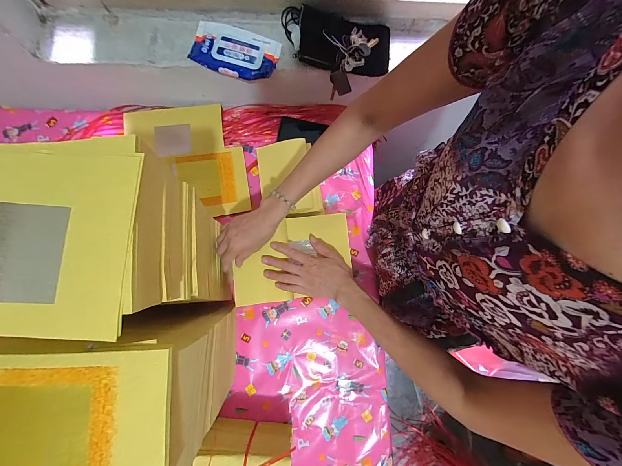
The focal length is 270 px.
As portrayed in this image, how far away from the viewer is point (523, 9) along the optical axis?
195mm

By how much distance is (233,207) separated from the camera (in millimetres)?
632

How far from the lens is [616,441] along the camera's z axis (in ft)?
0.601

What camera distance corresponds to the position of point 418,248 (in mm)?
338

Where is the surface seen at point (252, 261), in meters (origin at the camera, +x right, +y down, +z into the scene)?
(-0.116, 0.057, 0.531)

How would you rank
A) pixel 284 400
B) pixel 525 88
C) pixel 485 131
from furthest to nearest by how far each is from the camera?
pixel 284 400
pixel 485 131
pixel 525 88

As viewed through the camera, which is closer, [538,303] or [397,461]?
[538,303]

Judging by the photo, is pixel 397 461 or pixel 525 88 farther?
pixel 397 461

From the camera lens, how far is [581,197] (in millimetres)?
157

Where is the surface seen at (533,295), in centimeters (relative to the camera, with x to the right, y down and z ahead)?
(16.7, 4.7, 19.9)

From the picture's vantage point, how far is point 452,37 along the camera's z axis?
250 millimetres

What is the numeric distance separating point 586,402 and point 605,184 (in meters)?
0.177

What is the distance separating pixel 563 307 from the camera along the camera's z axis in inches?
7.25

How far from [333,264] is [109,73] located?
620mm

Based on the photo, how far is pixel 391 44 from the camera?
22.57 inches

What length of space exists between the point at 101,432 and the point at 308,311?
40.1 cm

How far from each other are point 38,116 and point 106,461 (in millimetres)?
802

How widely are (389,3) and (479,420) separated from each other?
69.9cm

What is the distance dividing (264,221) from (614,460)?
1.431 ft

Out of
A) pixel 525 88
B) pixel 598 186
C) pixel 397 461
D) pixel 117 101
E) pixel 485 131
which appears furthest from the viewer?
pixel 397 461

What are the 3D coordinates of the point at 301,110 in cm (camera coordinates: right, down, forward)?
(-2.3, -30.5, 65.8)

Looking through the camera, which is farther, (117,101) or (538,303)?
(117,101)

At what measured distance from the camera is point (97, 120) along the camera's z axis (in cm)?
64.9
